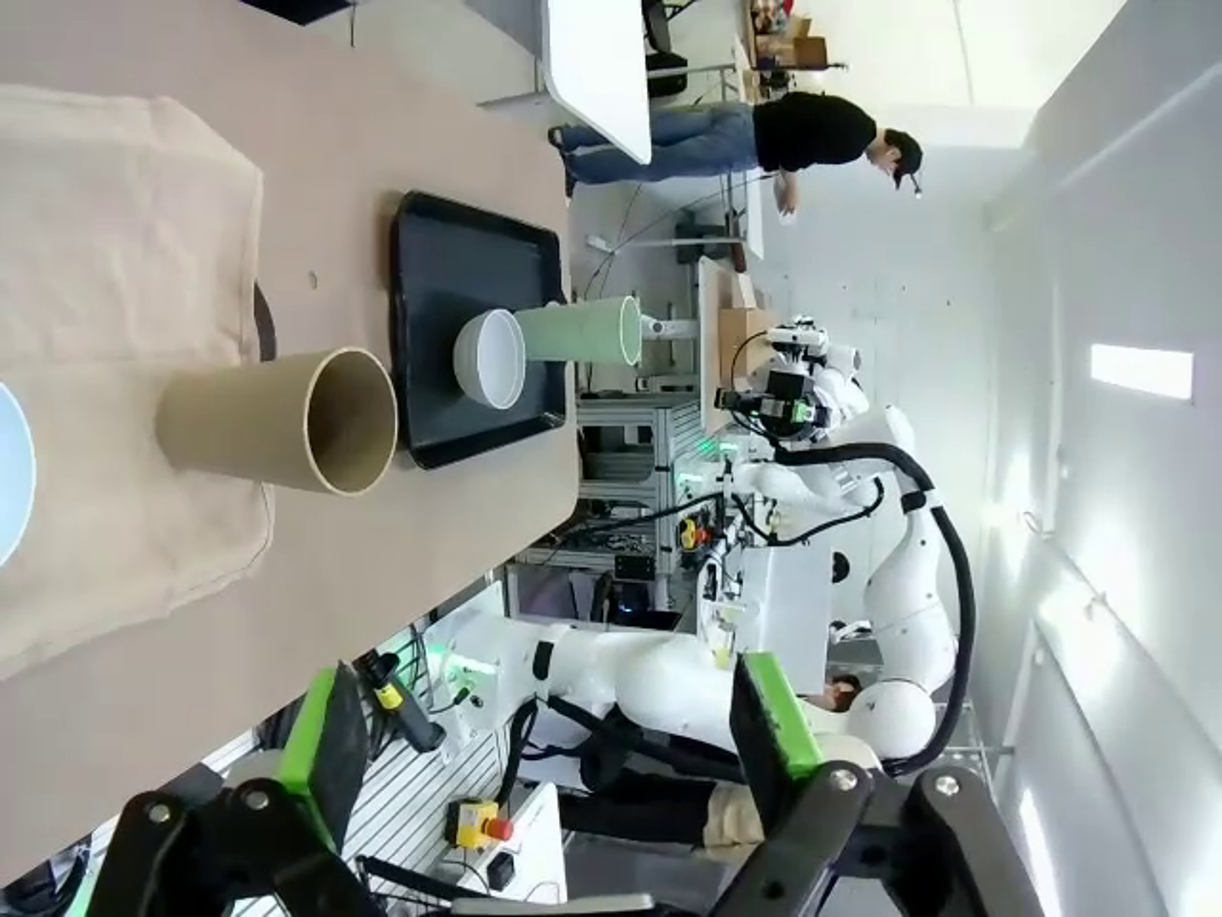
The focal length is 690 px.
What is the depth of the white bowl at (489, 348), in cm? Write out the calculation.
True span ≈ 10.3 cm
Edges: (488, 312), (488, 405)
Span in pixels = 405 − 312 = 93 px
Depth = focal length × true span ÷ span in pixels = 690 × 10.3 ÷ 93 = 76.4 cm
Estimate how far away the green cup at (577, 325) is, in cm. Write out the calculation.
True span ≈ 7.2 cm
Edges: (577, 302), (577, 360)
Span in pixels = 360 − 302 = 58 px
Depth = focal length × true span ÷ span in pixels = 690 × 7.2 ÷ 58 = 85.7 cm
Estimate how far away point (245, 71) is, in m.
0.45
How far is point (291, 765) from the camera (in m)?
0.10
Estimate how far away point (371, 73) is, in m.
0.59
